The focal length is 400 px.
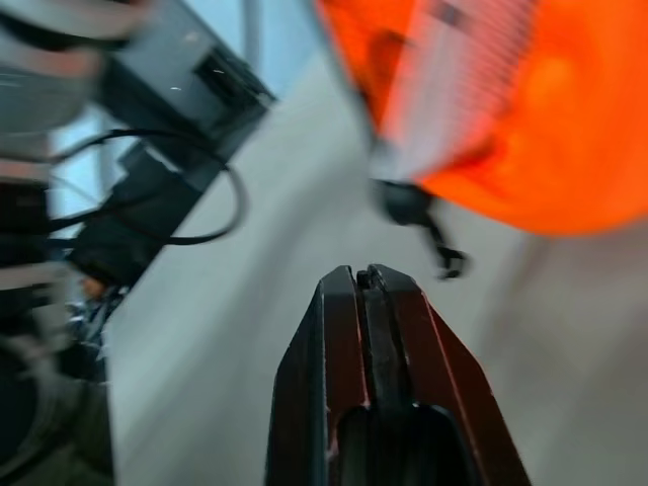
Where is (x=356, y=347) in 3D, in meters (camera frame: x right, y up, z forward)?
(0.006, -0.016, 0.063)

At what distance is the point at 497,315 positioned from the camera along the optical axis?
158 mm

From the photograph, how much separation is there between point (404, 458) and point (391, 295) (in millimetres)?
27

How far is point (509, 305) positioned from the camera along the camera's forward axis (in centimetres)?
15.7

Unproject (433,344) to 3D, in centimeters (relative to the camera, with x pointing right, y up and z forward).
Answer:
(1.9, -1.6, 6.4)

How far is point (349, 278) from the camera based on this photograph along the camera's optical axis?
0.08 meters

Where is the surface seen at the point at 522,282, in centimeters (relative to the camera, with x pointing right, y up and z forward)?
(8.2, -1.6, 15.8)

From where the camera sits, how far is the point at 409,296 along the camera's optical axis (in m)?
0.07

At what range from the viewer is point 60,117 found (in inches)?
8.20

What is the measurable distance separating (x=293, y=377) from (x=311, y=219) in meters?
0.28

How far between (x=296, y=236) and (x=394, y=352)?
0.28 metres

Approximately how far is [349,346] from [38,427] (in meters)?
0.26

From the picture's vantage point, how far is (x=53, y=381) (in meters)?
0.24

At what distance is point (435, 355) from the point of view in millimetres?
63

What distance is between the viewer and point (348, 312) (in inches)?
2.72

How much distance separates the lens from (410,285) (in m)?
0.08
